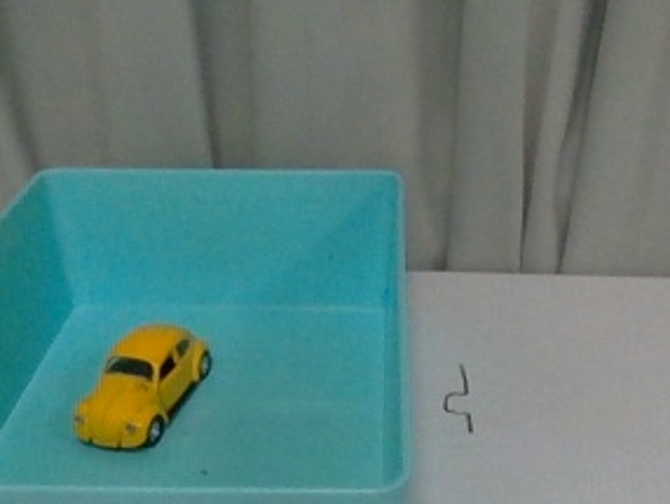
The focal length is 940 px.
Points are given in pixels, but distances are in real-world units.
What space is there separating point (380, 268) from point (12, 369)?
0.781 feet

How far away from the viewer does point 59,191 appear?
0.609m

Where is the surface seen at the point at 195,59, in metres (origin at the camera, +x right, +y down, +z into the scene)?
(-0.087, -0.120, 0.604)

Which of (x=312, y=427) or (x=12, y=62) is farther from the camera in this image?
(x=12, y=62)

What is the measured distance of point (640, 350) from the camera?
62.6cm

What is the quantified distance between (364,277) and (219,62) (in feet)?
0.553

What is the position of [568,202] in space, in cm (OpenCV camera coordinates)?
(16.1, -3.3, 64.4)

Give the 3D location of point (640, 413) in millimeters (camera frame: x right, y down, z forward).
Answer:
(185, 98, 552)

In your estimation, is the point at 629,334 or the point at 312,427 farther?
the point at 629,334

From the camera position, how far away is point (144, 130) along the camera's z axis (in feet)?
2.042

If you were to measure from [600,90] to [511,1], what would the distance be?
84mm

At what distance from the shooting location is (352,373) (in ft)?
1.881

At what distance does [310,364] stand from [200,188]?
0.433 feet

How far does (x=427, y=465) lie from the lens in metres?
0.500

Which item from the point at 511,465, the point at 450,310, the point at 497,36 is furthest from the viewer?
the point at 450,310

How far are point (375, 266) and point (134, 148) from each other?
17.6 centimetres

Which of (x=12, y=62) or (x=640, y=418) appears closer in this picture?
(x=640, y=418)

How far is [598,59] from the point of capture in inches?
23.48

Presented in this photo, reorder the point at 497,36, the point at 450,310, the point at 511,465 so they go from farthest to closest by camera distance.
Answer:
the point at 450,310 → the point at 497,36 → the point at 511,465

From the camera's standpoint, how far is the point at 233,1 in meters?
0.605

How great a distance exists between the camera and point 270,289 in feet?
2.075

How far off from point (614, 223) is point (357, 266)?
0.178 meters

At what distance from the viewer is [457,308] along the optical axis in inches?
26.46
